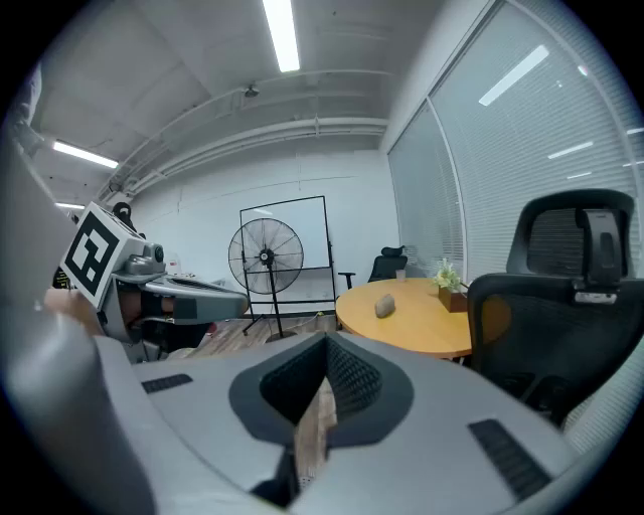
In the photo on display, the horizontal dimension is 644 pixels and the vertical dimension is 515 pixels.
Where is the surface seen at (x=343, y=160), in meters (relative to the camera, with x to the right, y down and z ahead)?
(0.297, -1.505, 2.072)

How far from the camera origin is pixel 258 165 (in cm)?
211.8

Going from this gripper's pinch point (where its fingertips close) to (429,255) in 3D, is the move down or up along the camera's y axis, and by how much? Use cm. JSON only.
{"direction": "up", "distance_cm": 8.2}

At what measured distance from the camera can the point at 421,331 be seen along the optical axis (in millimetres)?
479

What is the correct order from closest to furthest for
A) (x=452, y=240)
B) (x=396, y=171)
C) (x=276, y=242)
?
(x=452, y=240), (x=276, y=242), (x=396, y=171)

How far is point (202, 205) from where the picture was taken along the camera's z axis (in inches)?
85.41

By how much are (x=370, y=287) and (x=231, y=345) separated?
1.76 m

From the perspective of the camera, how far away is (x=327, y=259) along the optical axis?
182.0 cm

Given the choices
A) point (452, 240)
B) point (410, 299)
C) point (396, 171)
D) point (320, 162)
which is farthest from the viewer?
point (320, 162)

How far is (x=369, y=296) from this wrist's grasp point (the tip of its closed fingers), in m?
0.89

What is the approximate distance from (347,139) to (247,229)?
2.07 m

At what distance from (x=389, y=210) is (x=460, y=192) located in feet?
4.02

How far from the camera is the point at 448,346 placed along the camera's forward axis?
1.188 ft

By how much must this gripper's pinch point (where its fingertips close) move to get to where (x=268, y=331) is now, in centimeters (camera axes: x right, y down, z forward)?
(-75.1, 93.0, 177.0)

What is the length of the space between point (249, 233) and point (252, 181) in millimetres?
1151

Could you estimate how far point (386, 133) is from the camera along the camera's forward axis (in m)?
1.66

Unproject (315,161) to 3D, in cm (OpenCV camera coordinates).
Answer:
(-13.3, -149.5, 209.1)

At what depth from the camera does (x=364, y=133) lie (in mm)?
1752

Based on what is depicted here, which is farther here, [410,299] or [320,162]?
[320,162]

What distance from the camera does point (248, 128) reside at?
62.87 inches

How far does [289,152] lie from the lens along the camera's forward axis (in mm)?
2093

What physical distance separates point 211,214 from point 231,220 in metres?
0.45

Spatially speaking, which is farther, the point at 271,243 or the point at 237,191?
the point at 237,191

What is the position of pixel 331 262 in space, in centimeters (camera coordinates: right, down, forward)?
(8.9, 3.8, 182.3)

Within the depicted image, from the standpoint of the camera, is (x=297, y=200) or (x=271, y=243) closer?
(x=271, y=243)

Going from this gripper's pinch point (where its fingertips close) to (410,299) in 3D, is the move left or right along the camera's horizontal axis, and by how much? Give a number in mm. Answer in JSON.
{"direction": "right", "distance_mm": 499}

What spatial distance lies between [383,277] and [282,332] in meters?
1.38
